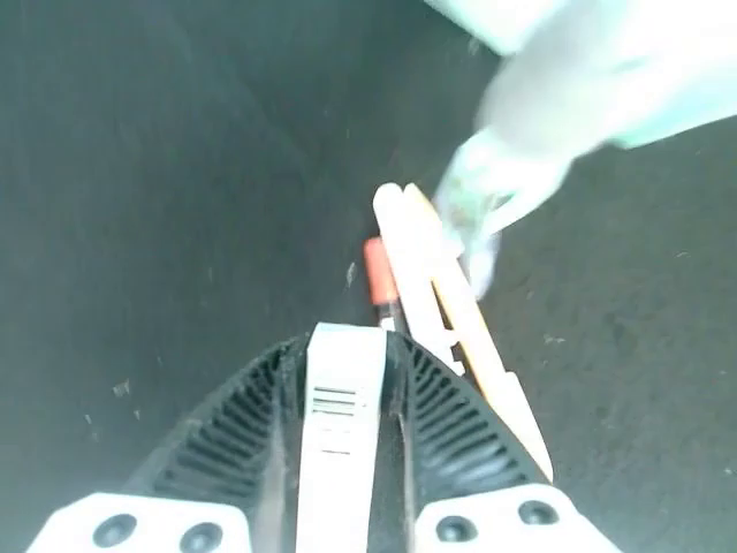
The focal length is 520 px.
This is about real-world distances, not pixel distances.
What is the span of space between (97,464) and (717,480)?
10.31 inches

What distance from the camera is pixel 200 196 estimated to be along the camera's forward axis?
0.220 meters

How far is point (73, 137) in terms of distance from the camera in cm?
21.6

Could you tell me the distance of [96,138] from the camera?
21.7 cm

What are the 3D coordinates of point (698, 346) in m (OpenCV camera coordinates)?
(0.145, 0.032, 0.238)

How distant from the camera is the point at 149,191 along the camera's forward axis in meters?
0.218

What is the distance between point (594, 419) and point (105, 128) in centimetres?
24.3

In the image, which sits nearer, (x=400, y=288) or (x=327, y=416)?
(x=327, y=416)

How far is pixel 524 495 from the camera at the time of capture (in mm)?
80

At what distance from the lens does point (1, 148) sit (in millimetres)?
212

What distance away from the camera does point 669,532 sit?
22.4 centimetres

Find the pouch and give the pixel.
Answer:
[587,81]

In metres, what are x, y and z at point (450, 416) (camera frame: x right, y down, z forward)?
(0.014, 0.027, 0.102)

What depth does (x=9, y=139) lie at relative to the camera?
0.213 meters

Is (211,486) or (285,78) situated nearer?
(211,486)

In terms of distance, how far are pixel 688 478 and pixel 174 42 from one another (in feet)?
0.963

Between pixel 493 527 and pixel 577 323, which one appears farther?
pixel 577 323

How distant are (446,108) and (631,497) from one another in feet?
0.619
